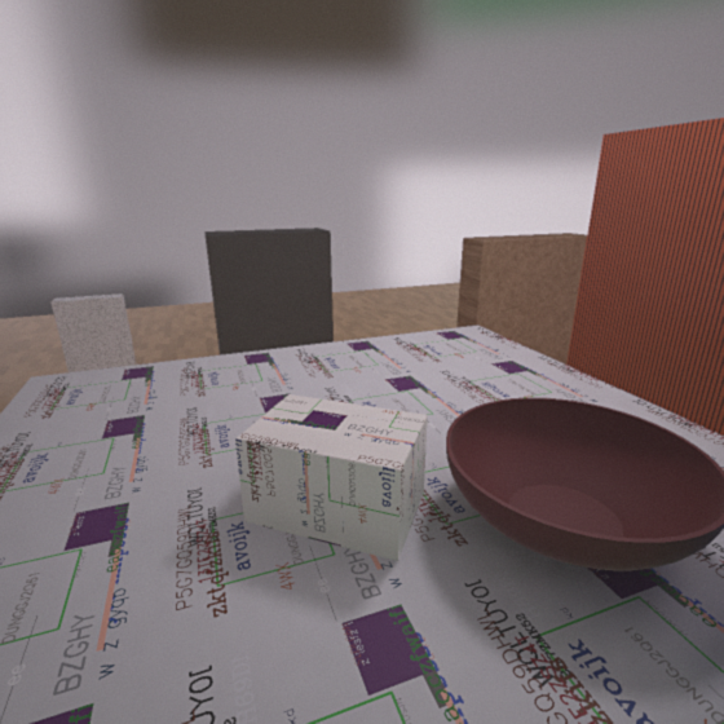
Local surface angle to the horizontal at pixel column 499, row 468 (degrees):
36
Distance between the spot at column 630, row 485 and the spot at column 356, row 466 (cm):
24.1
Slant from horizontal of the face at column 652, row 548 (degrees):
86
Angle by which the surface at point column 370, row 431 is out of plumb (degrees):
90
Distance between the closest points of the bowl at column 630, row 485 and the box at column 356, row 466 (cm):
1.7
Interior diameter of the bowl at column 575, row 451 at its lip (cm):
18.7
